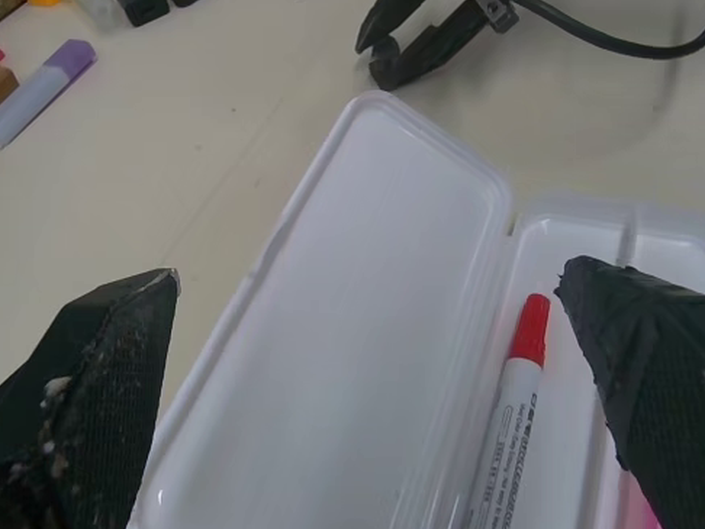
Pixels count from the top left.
In this image, the spot at pixel 235,383 is behind the spot at pixel 685,344 by roughly 110 millimeters.
The spot at pixel 450,389 is at a depth of 218 millimeters.
Seen from the camera, the spot at pixel 271,112 lies at a depth of 354 millimeters.
